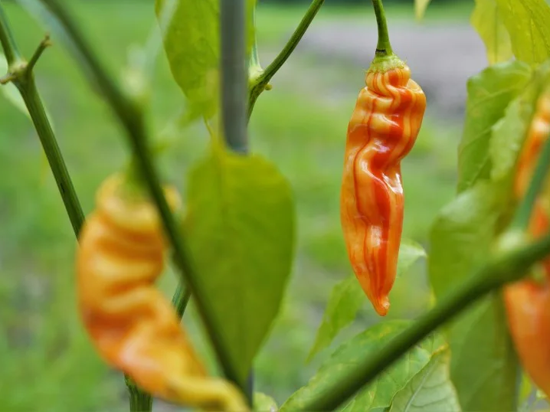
more distant: the green pepper stem at (377, 7) or the plant stem at (117, 103): the green pepper stem
camera depth of the drooping hanging pepper at (378, 174): 38.0cm
the surface at (279, 221) observed depth: 26.7cm
